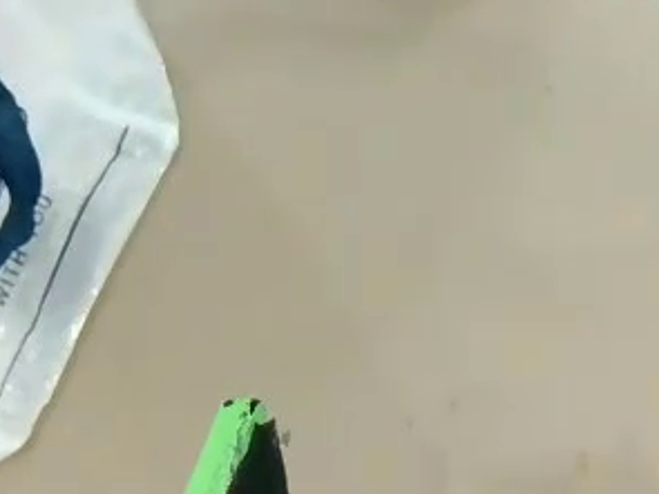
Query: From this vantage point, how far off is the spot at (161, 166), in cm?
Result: I'd say 54.9 cm.
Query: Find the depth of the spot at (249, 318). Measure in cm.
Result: 49.8 cm.
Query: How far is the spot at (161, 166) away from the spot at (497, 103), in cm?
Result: That's roughly 23.1 cm.
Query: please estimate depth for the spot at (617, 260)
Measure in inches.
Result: Roughly 18.4 in.
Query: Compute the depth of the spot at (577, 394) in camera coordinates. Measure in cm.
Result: The spot at (577, 394) sits about 44.2 cm away.
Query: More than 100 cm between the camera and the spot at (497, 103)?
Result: No
